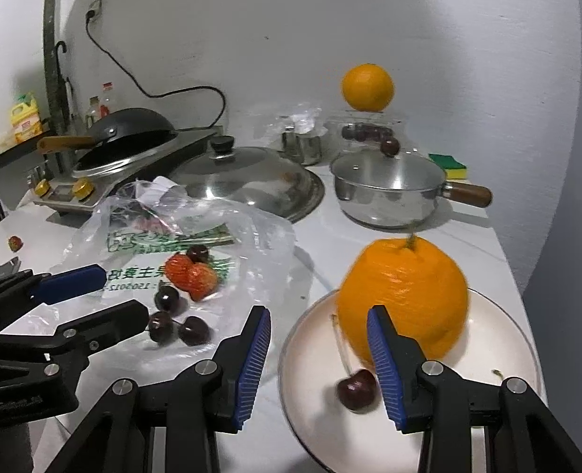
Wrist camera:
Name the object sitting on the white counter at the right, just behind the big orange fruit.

A saucepan with a lid

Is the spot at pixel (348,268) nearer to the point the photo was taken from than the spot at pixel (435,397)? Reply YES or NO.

NO.

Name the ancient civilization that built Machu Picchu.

The Inca

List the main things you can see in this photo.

There is a large orange fruit and a small dark round fruit in a white bowl, a clear plastic bag with red and dark fruits, a lidded saucepan, a large pan lid, a stove with a wok on it, another round orange fruit, and black gripper fingers.

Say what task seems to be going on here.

Moving fruit with a gripper

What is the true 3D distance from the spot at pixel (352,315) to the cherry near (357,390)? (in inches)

1.9

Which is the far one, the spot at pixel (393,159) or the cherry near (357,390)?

spot at pixel (393,159)

